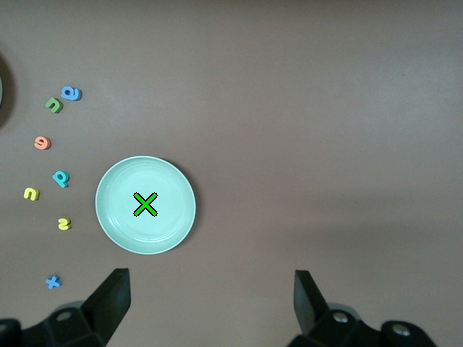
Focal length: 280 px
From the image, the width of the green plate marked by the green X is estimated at 197 mm.
